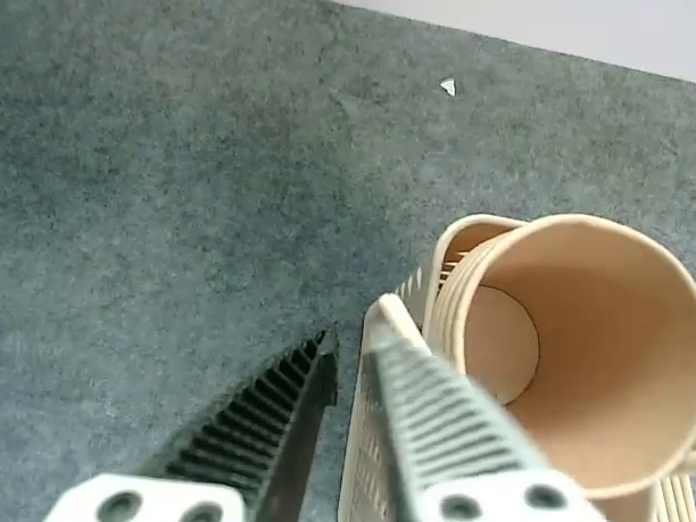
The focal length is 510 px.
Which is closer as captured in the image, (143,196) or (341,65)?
(143,196)

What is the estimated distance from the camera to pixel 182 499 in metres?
0.073

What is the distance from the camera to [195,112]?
1.102 ft

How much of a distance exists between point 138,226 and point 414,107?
0.202 metres

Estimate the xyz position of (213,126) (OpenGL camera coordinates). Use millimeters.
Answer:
(-88, 87, -335)

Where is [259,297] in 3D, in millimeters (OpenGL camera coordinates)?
(-54, -22, -312)

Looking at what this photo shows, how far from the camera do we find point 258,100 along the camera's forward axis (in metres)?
0.346

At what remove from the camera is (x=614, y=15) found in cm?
36.6

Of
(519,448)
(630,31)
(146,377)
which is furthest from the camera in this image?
(630,31)

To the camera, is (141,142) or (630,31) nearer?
(141,142)

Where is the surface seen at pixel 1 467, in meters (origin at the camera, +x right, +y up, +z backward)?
(-0.180, -0.108, -0.267)

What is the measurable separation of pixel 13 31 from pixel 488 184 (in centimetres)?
32.9

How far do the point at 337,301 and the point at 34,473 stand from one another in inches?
7.31

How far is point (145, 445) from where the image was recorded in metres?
0.282

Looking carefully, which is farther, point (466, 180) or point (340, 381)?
point (466, 180)

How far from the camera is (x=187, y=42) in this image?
34.9 centimetres

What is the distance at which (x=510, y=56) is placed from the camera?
391mm

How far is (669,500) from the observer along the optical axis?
0.316 m

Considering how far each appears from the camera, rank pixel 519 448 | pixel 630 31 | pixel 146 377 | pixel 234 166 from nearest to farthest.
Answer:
pixel 519 448 < pixel 146 377 < pixel 234 166 < pixel 630 31

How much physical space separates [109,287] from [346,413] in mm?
156

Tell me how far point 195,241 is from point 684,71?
0.396 m

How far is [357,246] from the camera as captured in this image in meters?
0.330

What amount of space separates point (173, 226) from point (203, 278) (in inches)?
1.45
